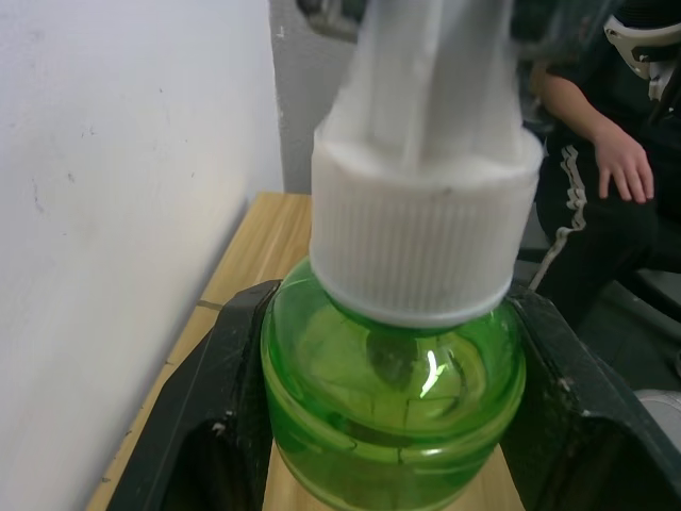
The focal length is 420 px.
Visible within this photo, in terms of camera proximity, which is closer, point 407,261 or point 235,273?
point 407,261

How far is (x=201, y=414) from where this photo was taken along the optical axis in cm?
5.6

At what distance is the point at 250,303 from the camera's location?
0.07 meters

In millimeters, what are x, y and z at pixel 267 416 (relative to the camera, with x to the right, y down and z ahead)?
(-12, 27, 70)

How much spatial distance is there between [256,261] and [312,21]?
0.41 metres

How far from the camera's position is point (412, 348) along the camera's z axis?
0.194 feet

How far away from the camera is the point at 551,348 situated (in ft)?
0.21

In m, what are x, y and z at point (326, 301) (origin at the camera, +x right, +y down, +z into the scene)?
(-0.002, 0.007, 0.063)

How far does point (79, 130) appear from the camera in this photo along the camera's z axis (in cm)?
27.3

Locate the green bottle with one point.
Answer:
(394, 395)

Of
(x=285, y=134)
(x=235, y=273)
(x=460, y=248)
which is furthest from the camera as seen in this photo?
(x=285, y=134)

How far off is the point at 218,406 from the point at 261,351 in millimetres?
12

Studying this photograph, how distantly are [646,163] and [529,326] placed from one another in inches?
35.85

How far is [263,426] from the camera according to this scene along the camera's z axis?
0.226ft

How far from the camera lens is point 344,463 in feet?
0.20

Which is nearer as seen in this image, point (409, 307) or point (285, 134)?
point (409, 307)

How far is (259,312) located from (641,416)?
59 mm

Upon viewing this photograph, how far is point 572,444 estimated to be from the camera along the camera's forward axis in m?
0.06
